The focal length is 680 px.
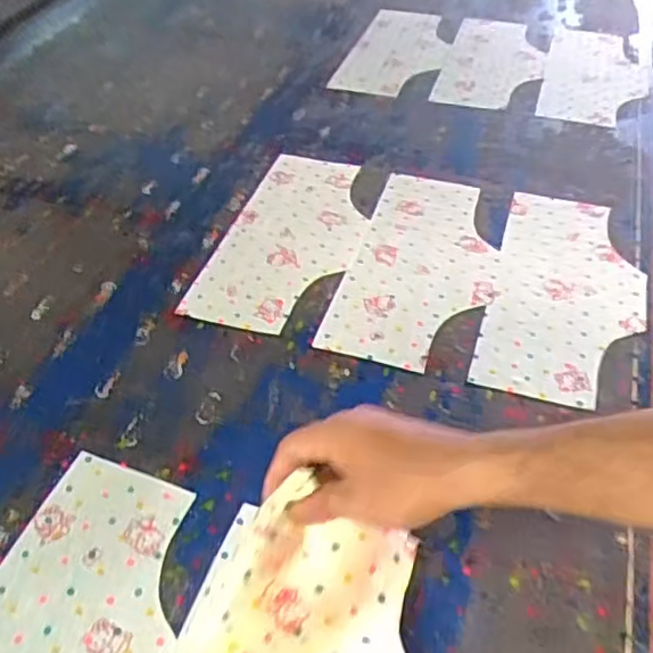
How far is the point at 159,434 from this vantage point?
0.598 m

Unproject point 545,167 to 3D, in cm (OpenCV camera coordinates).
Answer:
(28.2, -20.4, 87.6)

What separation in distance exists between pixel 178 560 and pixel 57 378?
0.233 meters

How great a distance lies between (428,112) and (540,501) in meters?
0.741

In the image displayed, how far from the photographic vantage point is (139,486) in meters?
0.558

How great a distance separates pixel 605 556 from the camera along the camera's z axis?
50.3 centimetres

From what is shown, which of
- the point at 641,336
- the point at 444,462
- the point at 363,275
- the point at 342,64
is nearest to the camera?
the point at 444,462

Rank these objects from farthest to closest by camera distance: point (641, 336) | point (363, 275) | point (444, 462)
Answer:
point (363, 275), point (641, 336), point (444, 462)

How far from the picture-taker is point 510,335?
0.668 metres

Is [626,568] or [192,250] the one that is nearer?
[626,568]

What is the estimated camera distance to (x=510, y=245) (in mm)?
772

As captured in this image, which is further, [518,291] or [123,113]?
[123,113]

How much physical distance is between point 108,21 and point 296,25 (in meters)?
0.402

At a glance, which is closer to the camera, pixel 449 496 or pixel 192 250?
pixel 449 496

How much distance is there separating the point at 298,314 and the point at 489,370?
0.200m

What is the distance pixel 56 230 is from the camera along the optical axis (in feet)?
2.697

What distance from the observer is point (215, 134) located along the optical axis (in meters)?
0.987

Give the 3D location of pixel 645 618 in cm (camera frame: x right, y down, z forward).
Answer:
(22.4, 20.5, 47.7)

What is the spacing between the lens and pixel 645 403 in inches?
24.47

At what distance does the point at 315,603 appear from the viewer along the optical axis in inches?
17.31

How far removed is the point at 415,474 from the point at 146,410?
0.992 feet

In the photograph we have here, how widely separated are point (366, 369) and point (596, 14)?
993mm

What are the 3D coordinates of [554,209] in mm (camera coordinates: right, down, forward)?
(275, -141, 822)
